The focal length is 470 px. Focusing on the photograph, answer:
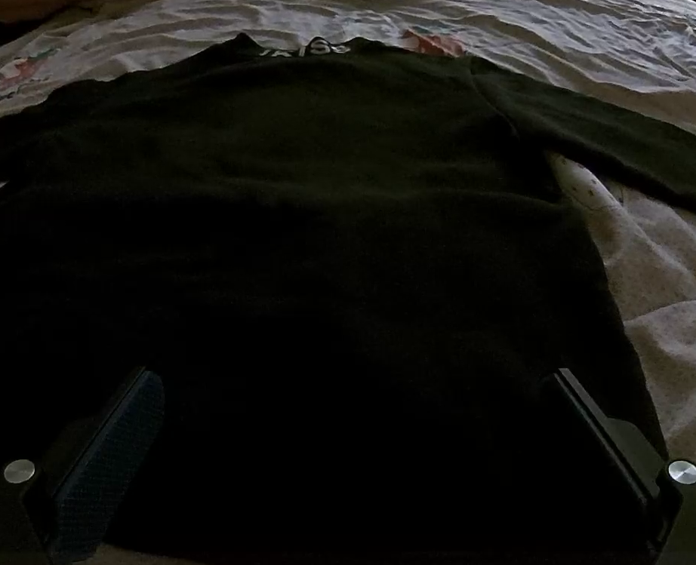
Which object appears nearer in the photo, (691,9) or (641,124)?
(641,124)

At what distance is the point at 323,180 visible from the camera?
0.28 meters

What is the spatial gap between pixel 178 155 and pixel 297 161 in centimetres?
9.0

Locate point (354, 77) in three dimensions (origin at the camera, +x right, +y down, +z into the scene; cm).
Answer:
(0.6, -18.2, 38.4)

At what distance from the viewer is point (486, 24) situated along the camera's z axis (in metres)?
0.48

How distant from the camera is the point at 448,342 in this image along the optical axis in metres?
0.19

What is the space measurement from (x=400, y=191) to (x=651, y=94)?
0.976ft

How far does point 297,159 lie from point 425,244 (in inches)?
4.83

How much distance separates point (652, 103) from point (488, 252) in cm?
29.4

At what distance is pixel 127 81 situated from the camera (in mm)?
417

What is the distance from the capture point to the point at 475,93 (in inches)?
13.57

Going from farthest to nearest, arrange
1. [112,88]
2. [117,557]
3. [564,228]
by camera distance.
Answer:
[112,88] → [564,228] → [117,557]

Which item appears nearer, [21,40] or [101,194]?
[101,194]

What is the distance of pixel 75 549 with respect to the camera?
0.211 feet

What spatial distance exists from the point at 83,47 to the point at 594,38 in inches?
27.70

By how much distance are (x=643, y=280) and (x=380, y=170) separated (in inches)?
6.84

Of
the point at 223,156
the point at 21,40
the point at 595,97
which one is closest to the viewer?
the point at 223,156

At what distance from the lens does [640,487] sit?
2.62 inches

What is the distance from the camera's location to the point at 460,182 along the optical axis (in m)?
0.28

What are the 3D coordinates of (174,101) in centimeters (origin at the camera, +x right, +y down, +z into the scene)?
(-15.8, -16.1, 37.4)

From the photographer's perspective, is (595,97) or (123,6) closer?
(595,97)

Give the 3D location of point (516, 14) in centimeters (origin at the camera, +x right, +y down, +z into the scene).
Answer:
(22.1, -34.5, 50.1)

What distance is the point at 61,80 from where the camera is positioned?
1.501 feet
